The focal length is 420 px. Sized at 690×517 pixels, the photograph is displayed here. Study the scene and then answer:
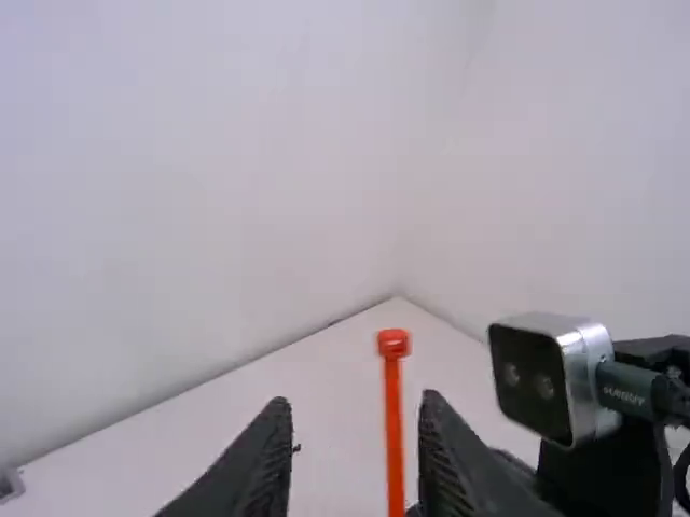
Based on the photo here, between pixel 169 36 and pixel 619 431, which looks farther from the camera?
pixel 169 36

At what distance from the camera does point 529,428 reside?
164 millimetres

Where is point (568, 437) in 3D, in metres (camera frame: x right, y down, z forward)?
(0.075, 0.061, 0.146)

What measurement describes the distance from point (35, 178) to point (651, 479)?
0.443 metres

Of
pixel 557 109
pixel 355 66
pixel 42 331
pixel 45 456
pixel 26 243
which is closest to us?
pixel 26 243

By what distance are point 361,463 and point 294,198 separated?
14.65 inches

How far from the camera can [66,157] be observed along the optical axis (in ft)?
1.175

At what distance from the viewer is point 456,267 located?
94.4 centimetres

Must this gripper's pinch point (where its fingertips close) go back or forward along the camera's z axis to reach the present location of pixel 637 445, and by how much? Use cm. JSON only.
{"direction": "forward", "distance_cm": 4.7}

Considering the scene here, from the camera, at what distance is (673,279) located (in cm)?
70.9

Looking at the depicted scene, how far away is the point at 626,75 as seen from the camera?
70.1 cm

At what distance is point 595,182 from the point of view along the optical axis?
75.5cm

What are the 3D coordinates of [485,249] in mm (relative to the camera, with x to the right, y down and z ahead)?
(281, -28, 899)

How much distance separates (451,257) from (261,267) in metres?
0.486

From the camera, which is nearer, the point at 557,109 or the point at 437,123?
the point at 557,109

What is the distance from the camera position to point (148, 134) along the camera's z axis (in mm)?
405

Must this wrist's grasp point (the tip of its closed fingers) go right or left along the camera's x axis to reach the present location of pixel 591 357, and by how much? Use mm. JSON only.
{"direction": "right", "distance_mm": 81}

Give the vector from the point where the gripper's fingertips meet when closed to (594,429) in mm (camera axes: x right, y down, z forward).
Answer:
(82, 23, 49)

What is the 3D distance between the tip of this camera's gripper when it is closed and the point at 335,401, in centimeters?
57.0

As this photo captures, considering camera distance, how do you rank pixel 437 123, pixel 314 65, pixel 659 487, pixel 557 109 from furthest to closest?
1. pixel 437 123
2. pixel 557 109
3. pixel 314 65
4. pixel 659 487

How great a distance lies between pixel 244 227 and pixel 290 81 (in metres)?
0.194

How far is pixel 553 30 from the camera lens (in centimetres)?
75.3

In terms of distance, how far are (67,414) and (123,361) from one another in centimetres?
7.5

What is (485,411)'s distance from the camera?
2.339 feet

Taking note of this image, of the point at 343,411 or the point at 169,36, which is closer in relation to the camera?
the point at 169,36

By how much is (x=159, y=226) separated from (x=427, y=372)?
1.737 ft

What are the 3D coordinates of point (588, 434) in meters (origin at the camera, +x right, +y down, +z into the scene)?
(0.081, 0.059, 0.144)
